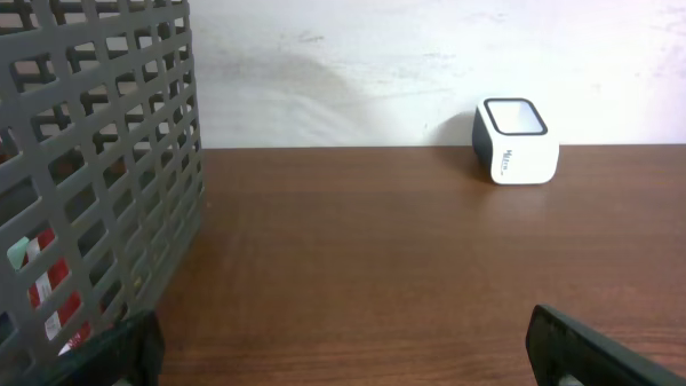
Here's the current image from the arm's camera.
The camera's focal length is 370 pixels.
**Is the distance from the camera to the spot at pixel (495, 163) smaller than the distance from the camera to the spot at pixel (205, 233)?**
no

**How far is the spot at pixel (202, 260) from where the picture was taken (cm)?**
38.5

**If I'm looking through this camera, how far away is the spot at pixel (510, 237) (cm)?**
41.3

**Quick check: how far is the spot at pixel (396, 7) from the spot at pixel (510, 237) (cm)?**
35.7

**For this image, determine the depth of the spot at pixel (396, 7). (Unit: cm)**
53.5

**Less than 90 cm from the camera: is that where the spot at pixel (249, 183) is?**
yes

